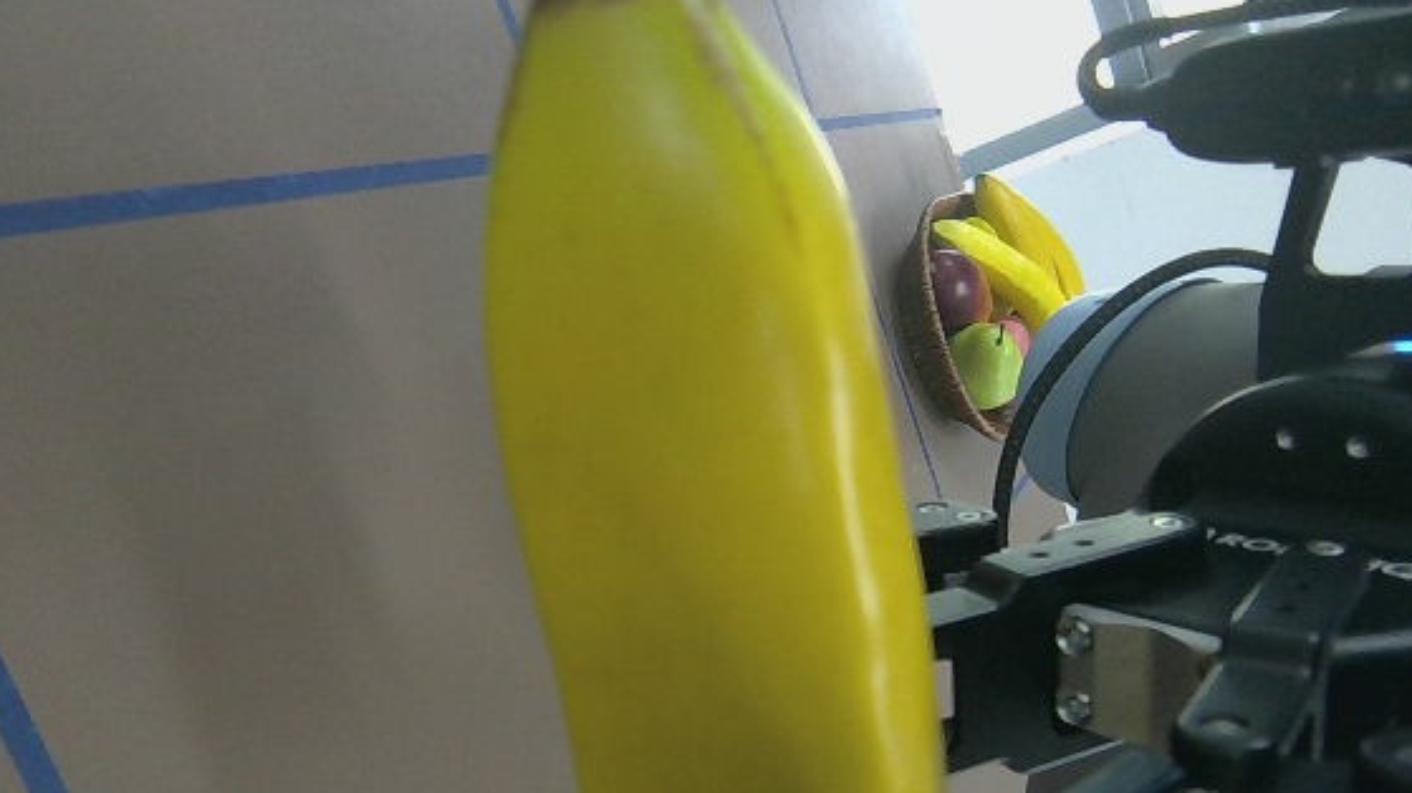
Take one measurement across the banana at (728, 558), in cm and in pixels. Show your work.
True size: about 4.4 cm
Edge pixels: (536, 593), (911, 525)
Size in the image = sqrt((911 - 536)^2 + (593 - 525)^2) = 381 px
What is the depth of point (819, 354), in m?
0.122
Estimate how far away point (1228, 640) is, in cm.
16.7
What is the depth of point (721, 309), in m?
0.118
